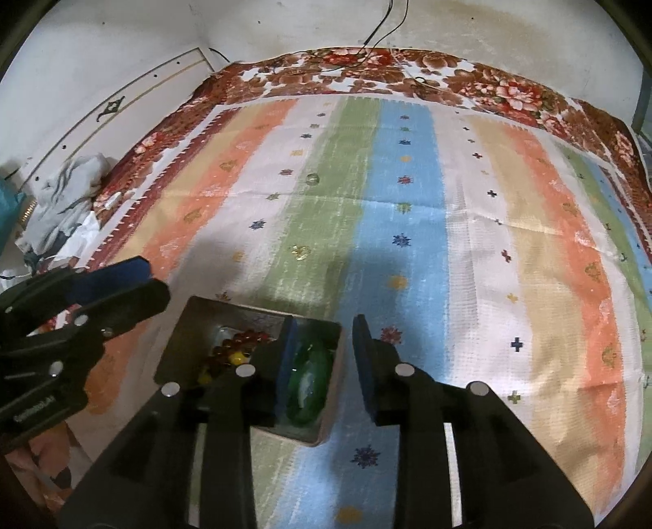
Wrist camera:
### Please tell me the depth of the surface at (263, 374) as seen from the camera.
0.073 meters

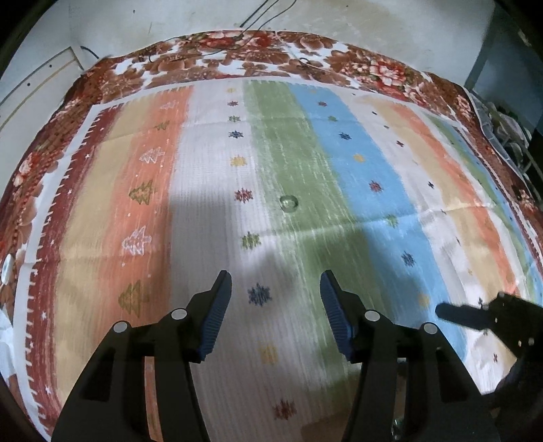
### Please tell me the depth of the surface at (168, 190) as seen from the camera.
0.236 meters

